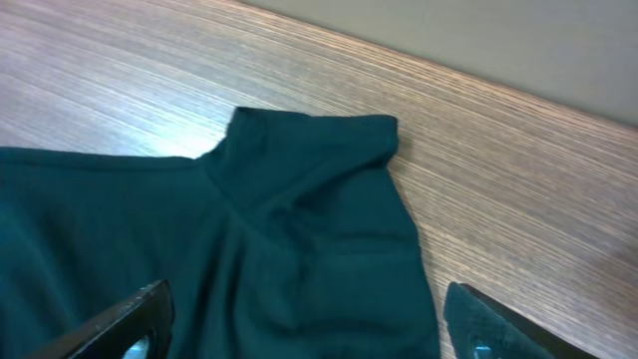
sideways offset of the garment @ <269, 223> from fingertips: left 1.5 in
axial distance tip to the garment @ <269, 223>: 5.7 in
